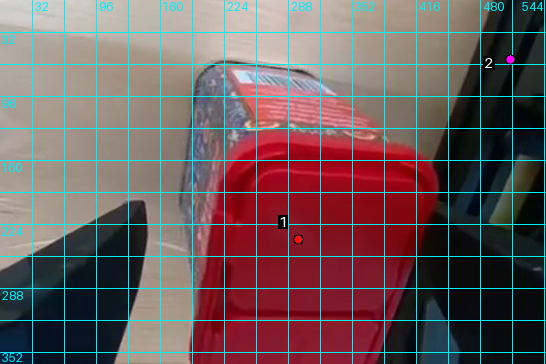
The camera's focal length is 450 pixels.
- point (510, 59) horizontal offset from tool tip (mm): right by 81
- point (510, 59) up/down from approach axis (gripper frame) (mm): up by 28
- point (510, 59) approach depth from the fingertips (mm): 60
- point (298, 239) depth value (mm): 92
